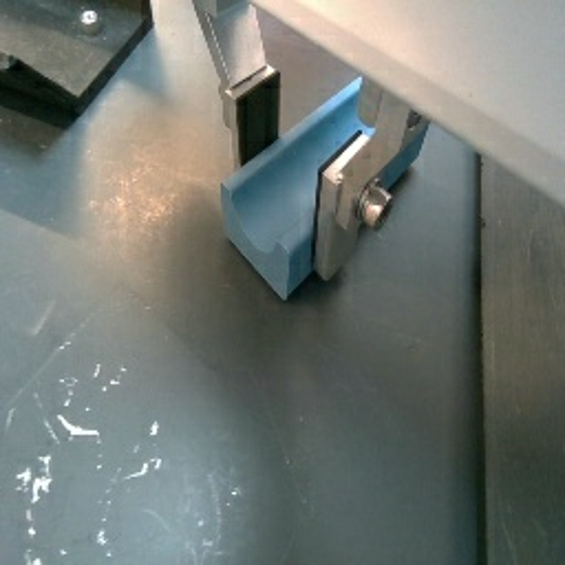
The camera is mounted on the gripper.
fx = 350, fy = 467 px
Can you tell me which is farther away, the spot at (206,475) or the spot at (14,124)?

spot at (14,124)

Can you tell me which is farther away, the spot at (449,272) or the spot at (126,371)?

spot at (449,272)

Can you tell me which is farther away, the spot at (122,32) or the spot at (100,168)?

spot at (122,32)

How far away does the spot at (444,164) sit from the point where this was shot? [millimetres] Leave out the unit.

185

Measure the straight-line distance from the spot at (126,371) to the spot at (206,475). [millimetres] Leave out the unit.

41

